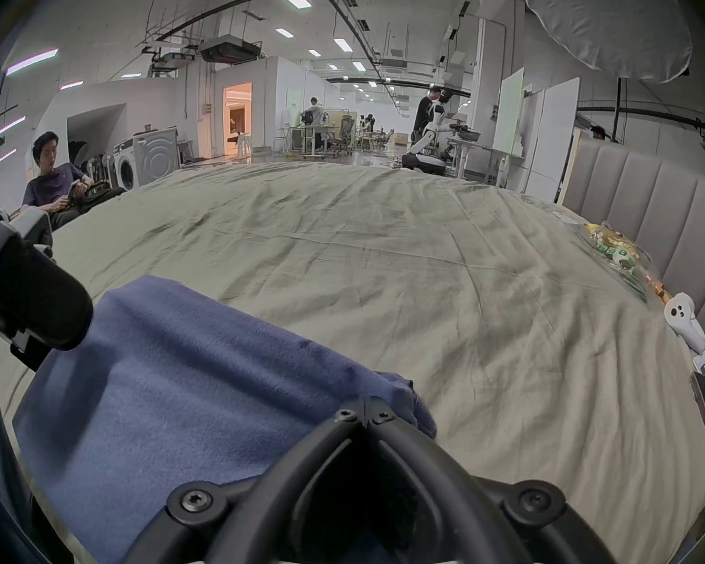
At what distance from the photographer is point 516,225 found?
433mm

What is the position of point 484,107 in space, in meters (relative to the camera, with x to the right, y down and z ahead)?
(2.725, -3.786, 3.903)

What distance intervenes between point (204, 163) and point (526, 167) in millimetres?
6852

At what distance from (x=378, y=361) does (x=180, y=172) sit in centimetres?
134.8

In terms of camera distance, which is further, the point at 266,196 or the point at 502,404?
the point at 266,196

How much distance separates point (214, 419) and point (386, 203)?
0.430 m

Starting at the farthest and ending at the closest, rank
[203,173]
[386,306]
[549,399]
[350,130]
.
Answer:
[350,130] > [203,173] > [386,306] > [549,399]

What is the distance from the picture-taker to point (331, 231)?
1.053 feet

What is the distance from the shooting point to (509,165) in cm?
324.5

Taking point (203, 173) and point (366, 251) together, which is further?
point (203, 173)

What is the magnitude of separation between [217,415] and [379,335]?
120 mm

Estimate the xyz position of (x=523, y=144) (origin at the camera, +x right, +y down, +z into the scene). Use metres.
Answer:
(2.480, -2.087, 2.686)

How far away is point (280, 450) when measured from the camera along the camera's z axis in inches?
4.00

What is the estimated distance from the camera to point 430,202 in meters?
0.482

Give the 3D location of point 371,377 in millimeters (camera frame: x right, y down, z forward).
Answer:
(9, 50, 123)

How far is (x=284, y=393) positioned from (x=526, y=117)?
435.9 centimetres

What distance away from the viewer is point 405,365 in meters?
0.152

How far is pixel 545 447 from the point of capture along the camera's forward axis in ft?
0.307

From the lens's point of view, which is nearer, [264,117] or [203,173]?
[203,173]

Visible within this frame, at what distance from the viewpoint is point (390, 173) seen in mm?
759

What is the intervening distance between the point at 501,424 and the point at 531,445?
0.025 m

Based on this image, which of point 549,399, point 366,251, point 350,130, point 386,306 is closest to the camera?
point 549,399

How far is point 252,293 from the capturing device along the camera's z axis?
0.206 m
